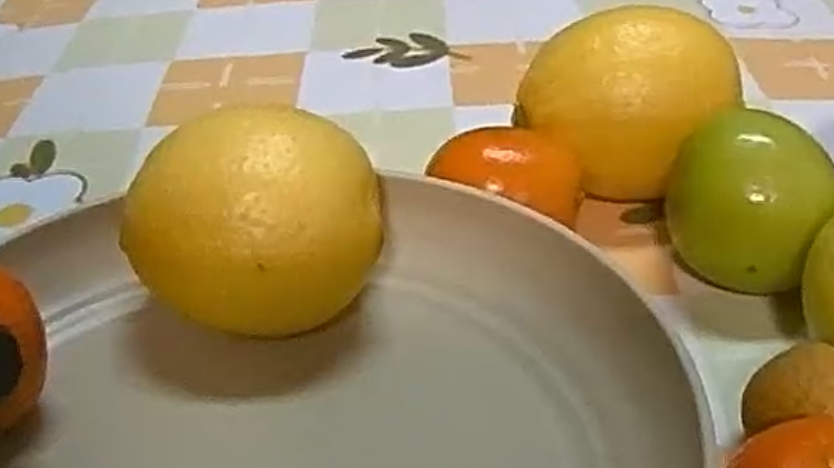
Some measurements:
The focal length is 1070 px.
Is the lemon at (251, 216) too wide to fit between the fingers when they open to 100 millimeters? -> nope
If you use the plate at (495, 357) as a reference, is the lemon on the left or the right in the photo? -> left
Assuming the plate at (495, 357) stays put, should the lemon be carried down or up in the picture to reach it? -> down
